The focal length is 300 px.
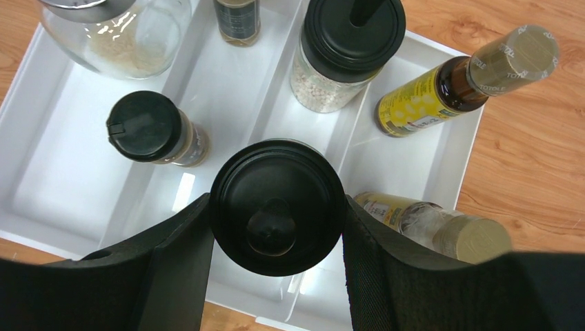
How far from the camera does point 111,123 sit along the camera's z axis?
0.548 ft

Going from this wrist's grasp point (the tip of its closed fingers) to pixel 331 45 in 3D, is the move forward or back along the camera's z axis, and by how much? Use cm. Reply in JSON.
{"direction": "forward", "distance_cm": 2.8}

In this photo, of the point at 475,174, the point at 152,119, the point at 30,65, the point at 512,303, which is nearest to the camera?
the point at 512,303

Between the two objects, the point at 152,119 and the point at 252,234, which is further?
the point at 152,119

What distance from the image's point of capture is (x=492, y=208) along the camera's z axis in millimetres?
298

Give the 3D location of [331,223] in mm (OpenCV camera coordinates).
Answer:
(18, 26, 129)

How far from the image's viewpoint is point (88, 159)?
264 mm

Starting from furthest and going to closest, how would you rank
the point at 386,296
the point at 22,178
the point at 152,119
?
1. the point at 22,178
2. the point at 152,119
3. the point at 386,296

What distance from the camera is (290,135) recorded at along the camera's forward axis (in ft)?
0.923

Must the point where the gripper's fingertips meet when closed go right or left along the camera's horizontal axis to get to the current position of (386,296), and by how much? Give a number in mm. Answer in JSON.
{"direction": "right", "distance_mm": 30}

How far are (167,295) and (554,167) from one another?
38.3cm

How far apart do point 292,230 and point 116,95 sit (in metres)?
0.244

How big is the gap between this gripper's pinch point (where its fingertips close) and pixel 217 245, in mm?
145

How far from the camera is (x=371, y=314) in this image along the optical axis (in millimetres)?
87

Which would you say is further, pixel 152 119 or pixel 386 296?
pixel 152 119

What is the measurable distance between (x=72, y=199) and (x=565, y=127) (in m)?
0.491

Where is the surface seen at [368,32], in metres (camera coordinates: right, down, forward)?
(0.047, -0.078, 0.176)

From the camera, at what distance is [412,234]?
6.58 inches

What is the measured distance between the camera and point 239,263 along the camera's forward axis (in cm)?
12.9

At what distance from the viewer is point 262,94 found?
279 mm

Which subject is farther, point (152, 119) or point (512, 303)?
point (152, 119)

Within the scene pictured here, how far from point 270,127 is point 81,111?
0.562 ft

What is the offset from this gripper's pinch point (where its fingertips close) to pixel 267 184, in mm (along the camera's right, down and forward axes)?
(-4, -10, -20)

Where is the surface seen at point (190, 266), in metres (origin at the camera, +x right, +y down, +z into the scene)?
(-0.036, 0.037, 0.106)

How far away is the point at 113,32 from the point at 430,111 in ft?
0.730

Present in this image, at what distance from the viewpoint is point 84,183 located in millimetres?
262

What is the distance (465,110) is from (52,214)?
0.337m
